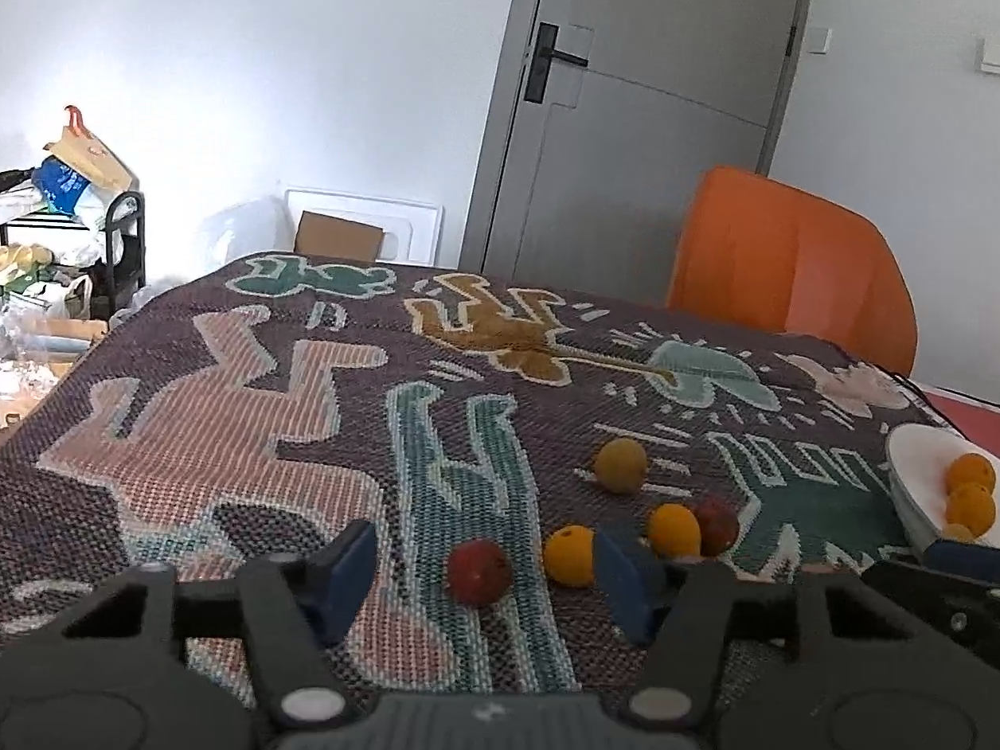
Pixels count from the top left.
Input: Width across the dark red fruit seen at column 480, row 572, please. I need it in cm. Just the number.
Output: 2.4
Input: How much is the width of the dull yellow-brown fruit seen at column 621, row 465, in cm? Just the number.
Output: 2.7
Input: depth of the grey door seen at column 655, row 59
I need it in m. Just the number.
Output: 1.470
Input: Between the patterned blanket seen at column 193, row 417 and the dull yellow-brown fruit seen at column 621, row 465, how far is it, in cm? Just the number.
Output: 20.7
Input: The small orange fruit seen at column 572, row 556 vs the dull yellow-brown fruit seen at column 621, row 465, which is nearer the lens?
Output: small orange fruit
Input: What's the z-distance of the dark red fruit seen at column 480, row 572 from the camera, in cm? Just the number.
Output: 20.0
